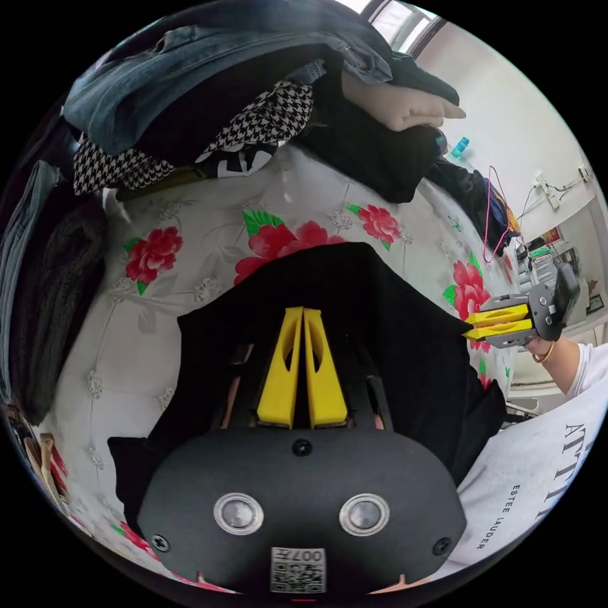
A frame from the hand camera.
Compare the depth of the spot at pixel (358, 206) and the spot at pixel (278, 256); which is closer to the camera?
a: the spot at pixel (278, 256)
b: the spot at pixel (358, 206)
a
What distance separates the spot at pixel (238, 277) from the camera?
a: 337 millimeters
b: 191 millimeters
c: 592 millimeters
b
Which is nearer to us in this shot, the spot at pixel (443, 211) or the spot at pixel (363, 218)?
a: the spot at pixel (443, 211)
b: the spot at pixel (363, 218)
b
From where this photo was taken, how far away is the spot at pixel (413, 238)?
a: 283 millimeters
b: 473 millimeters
a
